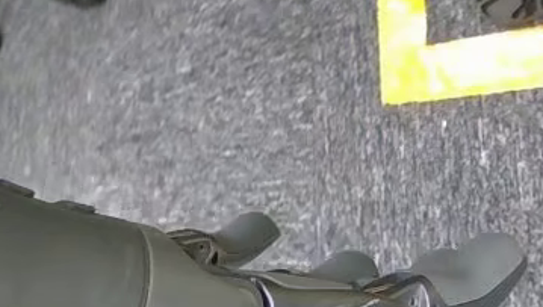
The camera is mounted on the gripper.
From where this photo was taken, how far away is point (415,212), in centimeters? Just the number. 71
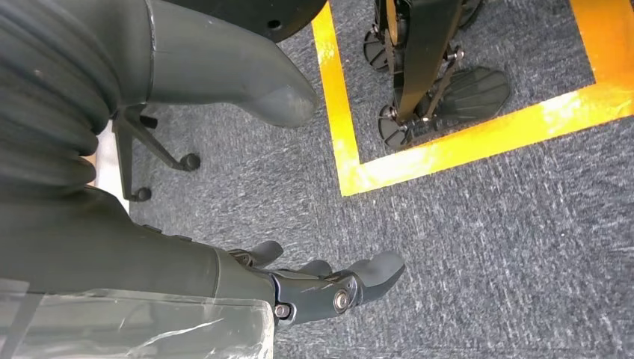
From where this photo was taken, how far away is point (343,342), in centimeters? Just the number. 71
